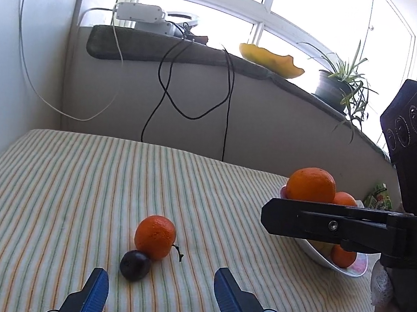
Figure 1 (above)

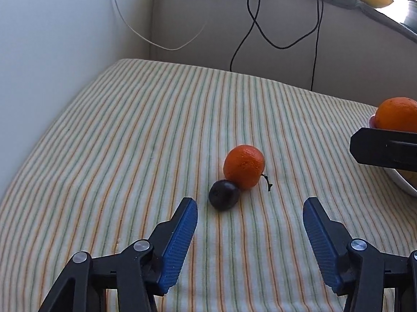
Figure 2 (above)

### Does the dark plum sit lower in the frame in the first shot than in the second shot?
Yes

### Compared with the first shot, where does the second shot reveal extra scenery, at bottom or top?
Bottom

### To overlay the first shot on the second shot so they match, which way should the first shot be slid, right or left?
Right

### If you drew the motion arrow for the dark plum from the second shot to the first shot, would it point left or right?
Left

